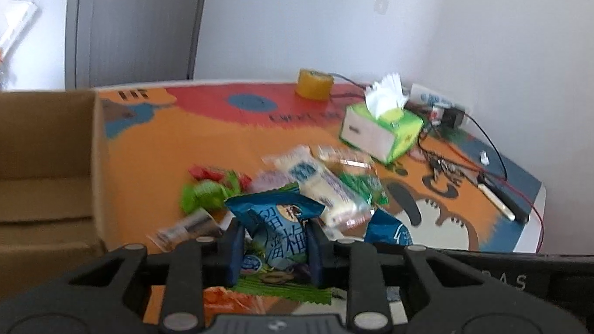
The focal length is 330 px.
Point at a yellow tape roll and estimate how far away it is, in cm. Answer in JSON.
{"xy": [314, 85], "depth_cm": 69.5}
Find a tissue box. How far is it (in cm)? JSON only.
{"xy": [382, 138], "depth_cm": 48.0}
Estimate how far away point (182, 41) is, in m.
2.005
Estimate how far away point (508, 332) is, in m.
0.046
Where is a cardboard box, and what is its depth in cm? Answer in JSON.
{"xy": [21, 209], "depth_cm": 23.1}
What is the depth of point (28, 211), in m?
0.233
